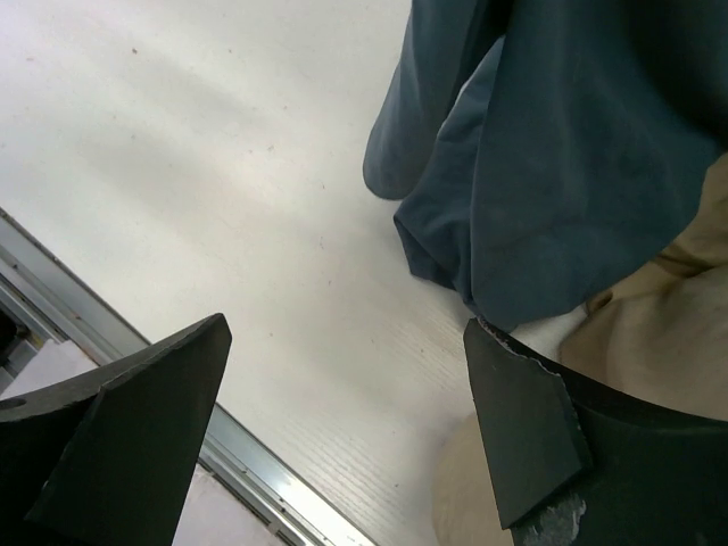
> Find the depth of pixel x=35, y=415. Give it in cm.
6.8
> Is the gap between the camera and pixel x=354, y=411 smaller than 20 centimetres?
no
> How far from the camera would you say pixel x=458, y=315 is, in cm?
36.4
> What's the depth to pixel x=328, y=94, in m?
0.431
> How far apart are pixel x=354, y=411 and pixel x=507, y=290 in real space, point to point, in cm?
15.3
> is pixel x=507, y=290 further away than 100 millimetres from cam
yes
